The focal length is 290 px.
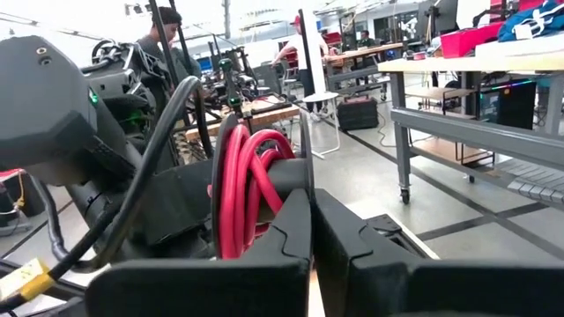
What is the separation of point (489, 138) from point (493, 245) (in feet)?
2.175

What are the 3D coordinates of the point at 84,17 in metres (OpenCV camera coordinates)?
(-3.131, -2.207, 4.488)

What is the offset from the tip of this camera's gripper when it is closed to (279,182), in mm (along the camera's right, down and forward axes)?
(-11, -8, 5)

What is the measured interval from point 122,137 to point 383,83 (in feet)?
16.961

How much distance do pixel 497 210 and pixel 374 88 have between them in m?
3.384

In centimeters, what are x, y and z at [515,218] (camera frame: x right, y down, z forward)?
(138.0, 37.0, 165.6)

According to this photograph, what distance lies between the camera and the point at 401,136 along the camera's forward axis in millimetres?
1869

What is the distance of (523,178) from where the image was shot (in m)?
1.210

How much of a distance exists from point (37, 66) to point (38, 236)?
3.460 meters

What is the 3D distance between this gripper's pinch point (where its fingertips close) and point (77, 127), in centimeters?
12.8

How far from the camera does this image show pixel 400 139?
1883 millimetres

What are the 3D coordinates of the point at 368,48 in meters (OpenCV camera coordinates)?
(1.440, -1.754, 4.652)

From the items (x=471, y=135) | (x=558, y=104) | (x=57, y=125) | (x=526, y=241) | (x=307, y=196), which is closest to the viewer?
(x=307, y=196)

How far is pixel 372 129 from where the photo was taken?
3.890 meters

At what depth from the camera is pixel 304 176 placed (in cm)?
11.3

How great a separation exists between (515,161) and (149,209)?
1.632 meters

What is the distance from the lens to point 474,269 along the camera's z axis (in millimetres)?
35

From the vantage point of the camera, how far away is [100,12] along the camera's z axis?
4568 mm

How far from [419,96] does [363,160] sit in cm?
129.2

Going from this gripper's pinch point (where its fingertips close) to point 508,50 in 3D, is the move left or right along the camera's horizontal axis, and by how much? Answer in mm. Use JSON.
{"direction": "right", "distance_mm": 787}

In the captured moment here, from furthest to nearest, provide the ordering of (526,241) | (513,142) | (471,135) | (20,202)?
(20,202), (526,241), (471,135), (513,142)

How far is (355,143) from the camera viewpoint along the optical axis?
346.4cm

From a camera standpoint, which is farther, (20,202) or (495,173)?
(20,202)

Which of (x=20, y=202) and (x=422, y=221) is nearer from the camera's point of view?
(x=422, y=221)

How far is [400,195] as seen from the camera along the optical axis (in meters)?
2.095

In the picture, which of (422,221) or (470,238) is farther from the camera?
(422,221)

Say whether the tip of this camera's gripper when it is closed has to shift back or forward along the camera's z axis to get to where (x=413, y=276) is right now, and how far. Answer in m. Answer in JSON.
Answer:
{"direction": "back", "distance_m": 0.072}
